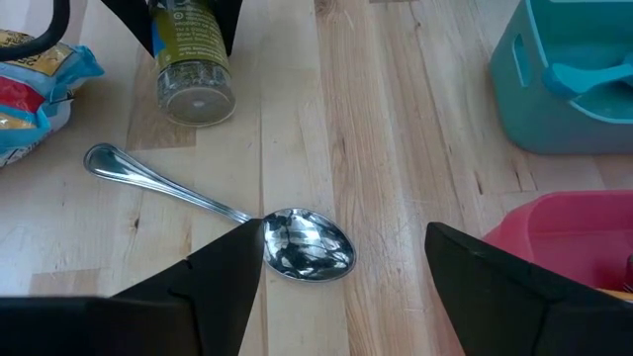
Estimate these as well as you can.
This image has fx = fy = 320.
Someone told to hand over the left one of the teal spoon seen at (x=568, y=80) and the silver spoon seen at (x=309, y=251), as seen in this photo, gives the teal spoon seen at (x=568, y=80). Was that wrong? Answer in JSON.
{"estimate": "yes"}
To avoid crossing, the arm entering from the image's left edge should take which object, the silver spoon seen at (x=309, y=251) or the teal spoon seen at (x=568, y=80)? Answer in JSON.
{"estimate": "the silver spoon"}
Would a line sliding down from the top of the photo reach the silver spoon seen at (x=309, y=251) before the teal spoon seen at (x=568, y=80)? Answer in JSON.
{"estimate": "no"}
If this photo were turned upside down, which would then appear higher in it: the silver spoon seen at (x=309, y=251) or the teal spoon seen at (x=568, y=80)? Answer in JSON.
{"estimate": "the silver spoon"}
